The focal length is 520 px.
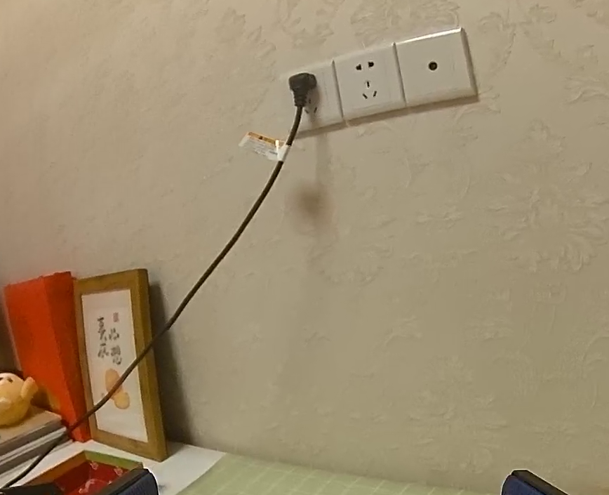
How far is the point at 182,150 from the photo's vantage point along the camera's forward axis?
841mm

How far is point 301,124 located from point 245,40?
17.0 cm

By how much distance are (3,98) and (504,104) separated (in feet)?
4.087

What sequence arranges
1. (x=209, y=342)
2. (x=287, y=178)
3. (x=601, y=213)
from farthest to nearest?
(x=209, y=342)
(x=287, y=178)
(x=601, y=213)

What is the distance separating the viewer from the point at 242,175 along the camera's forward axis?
0.777 m

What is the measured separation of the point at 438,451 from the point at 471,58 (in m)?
0.503

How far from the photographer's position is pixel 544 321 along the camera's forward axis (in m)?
0.556

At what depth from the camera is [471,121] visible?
0.578 metres

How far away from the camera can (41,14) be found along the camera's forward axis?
1076mm

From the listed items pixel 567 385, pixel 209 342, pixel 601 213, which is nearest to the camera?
pixel 601 213

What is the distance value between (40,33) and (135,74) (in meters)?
0.434

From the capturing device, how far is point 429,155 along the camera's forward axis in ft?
2.012

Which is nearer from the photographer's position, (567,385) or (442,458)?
(567,385)

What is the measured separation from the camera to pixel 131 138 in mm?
910

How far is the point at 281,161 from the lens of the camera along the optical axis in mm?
666

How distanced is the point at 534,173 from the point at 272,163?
0.358 meters

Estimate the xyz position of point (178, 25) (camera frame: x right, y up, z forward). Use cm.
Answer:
(-21.0, 37.8, 81.3)

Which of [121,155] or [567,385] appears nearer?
[567,385]

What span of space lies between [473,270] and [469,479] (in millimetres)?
283

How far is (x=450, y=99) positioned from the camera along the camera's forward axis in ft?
1.924

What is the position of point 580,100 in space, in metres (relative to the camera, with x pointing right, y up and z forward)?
(0.293, 0.173, 0.503)

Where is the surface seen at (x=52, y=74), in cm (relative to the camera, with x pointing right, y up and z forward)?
(-56.2, 41.3, 105.2)

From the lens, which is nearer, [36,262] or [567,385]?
[567,385]
